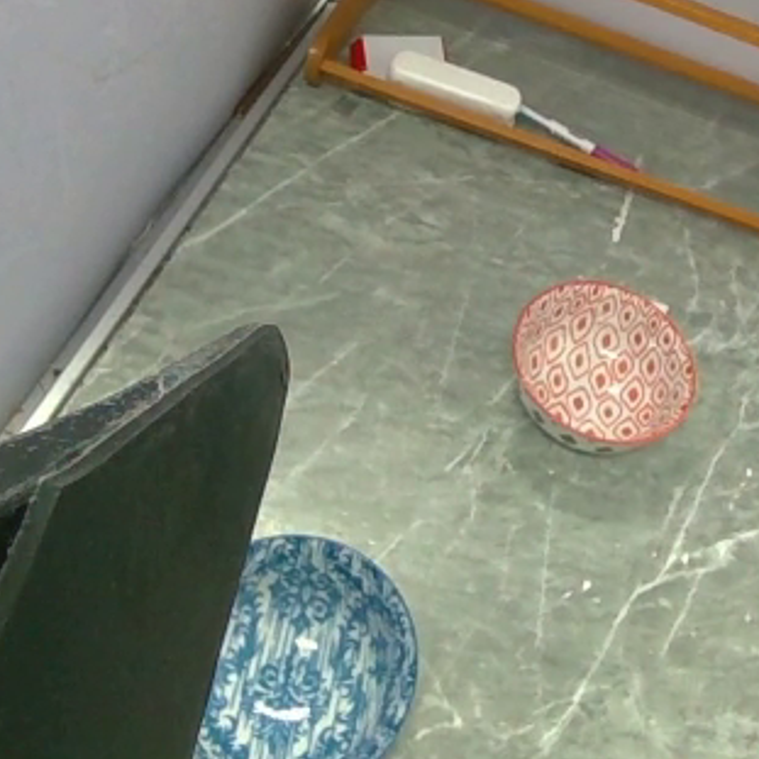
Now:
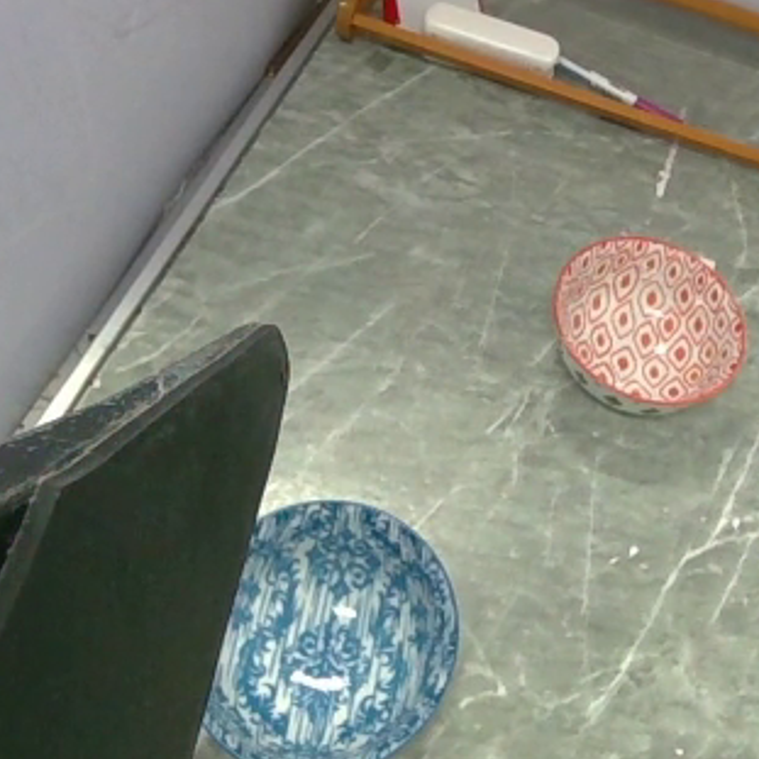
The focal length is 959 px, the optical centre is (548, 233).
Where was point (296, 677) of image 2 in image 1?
[257, 708]
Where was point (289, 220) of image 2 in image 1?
[255, 260]
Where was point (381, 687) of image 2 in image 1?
[341, 718]
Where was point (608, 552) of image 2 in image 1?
[562, 587]
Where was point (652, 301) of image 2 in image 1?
[607, 343]
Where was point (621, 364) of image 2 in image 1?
[576, 404]
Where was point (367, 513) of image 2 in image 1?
[330, 547]
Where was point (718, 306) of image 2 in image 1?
[670, 349]
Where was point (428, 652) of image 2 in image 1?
[387, 684]
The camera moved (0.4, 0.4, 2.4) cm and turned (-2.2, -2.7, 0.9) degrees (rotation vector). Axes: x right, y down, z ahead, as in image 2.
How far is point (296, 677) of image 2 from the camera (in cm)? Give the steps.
Match in image 1: (257, 708)
Lens distortion: small
Corrected for the turn = (257, 708) rotated by (2.2, 2.7, -0.9) degrees = (317, 661)
Parallax in x = 317 − 296 = 21 px
Pixels from centre = 317 − 548 = -231 px
Depth = (focal length × move right − pixels from centre × move ahead) / parallax = (959 × 0.4 − (-231) × 2.4) / 21 = (383.6 − (-554.4)) / 21 = 938 / 21 = 44.7 cm
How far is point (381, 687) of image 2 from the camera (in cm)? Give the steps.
Match in image 1: (341, 718)
Lens distortion: small
Corrected for the turn = (341, 718) rotated by (2.2, 2.7, -0.9) degrees = (398, 671)
Parallax in x = 398 − 381 = 17 px
Pixels from centre = 398 − 548 = -150 px
Depth = (focal length × move right − pixels from centre × move ahead) / parallax = (959 × 0.4 − (-150) × 2.4) / 17 = (383.6 − (-360)) / 17 = 743.6 / 17 = 43.7 cm
